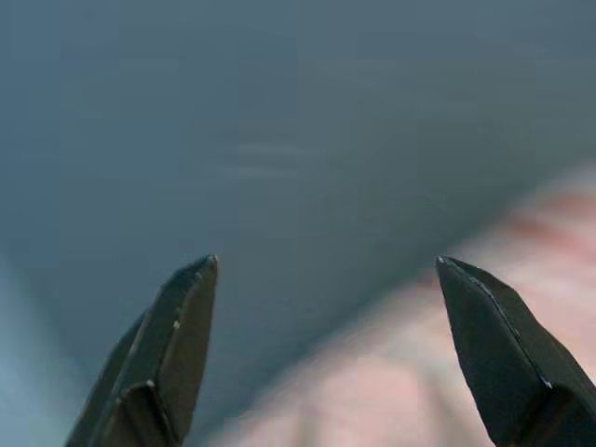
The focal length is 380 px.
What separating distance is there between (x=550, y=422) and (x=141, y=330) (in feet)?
0.26

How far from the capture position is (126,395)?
63mm

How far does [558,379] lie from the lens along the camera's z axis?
0.212 ft

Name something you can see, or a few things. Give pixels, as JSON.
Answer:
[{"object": "headboard", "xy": [308, 120]}]

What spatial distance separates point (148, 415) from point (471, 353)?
0.07 metres

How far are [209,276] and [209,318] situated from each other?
0.036 ft

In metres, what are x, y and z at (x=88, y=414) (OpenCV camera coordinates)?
(-0.034, 0.032, 0.062)

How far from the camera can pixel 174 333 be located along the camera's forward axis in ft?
0.24

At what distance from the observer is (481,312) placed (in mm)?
84

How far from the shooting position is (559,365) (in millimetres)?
67

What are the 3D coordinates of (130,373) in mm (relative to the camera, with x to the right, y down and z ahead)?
(-29, 27, 65)

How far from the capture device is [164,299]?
0.08 metres

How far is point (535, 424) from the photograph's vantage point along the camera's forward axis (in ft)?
0.23

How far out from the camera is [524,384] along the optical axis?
0.226 ft
